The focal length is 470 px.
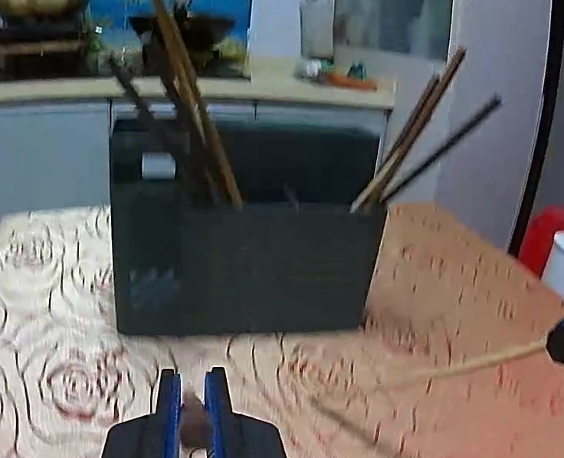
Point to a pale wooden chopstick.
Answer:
(469, 365)

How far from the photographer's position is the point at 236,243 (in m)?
0.342

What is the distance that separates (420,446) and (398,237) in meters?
0.354

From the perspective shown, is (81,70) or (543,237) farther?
(81,70)

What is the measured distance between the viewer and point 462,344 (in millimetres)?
411

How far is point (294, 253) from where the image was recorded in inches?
14.09

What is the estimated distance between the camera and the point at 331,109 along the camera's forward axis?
124.8cm

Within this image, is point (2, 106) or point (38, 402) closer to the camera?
point (38, 402)

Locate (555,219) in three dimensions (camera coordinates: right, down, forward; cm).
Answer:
(62.1, -3.4, 93.4)

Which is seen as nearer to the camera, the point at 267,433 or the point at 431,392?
the point at 267,433

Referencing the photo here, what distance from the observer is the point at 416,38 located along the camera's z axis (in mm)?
1154

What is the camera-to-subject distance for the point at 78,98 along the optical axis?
105.1 centimetres

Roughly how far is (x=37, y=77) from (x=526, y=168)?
1309 millimetres

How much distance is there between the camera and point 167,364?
335mm

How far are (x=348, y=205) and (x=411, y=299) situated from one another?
0.140m

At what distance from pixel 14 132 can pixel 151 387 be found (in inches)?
38.81

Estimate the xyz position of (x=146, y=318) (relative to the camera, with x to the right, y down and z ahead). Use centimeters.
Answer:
(-10.5, 7.0, 35.3)

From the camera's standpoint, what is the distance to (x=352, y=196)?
1.305 ft
